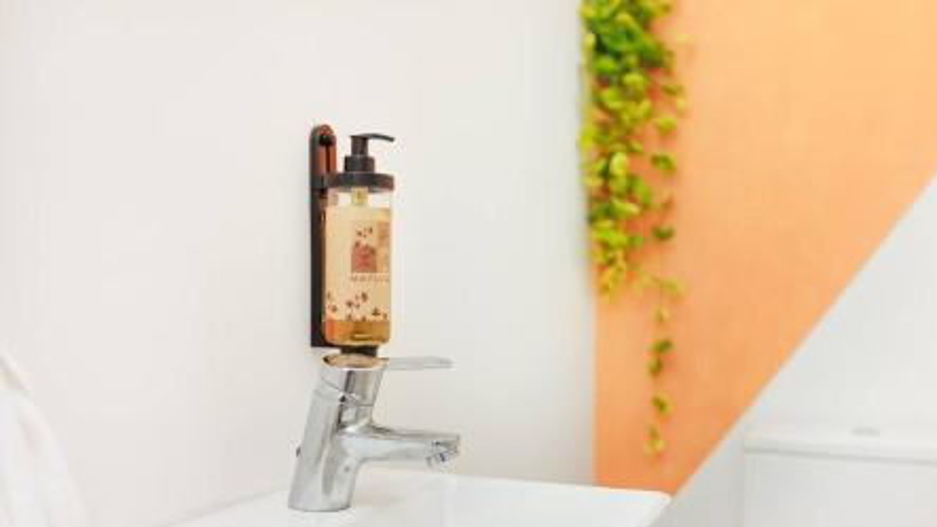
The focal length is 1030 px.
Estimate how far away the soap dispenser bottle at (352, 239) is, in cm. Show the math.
Opposite edges: (352, 135), (352, 352)
Real size ≈ 22.8 cm
Size in the image = 352 - 135 = 217 px
Depth = focal length × real size / size in the image = 1030 × 22.8 / 217 = 108.2 cm
